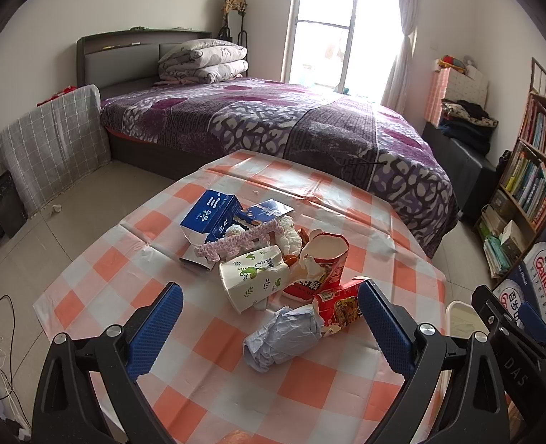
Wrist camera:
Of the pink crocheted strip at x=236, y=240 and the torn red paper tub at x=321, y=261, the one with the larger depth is the pink crocheted strip.
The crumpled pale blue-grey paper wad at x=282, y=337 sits 8 inches from the camera.
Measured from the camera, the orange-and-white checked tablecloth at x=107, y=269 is 11 inches away.
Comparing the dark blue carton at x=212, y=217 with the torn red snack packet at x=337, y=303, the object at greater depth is the dark blue carton.
